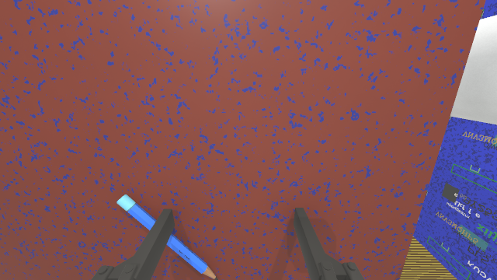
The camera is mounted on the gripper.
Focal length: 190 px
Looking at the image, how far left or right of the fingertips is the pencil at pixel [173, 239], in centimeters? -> left 6 cm
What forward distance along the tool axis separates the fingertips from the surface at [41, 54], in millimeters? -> around 17 mm
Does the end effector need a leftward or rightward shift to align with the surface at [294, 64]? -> right
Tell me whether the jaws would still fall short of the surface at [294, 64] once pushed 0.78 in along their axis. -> no
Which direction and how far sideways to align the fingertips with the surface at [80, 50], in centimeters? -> left 10 cm
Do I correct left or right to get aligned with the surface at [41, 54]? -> left
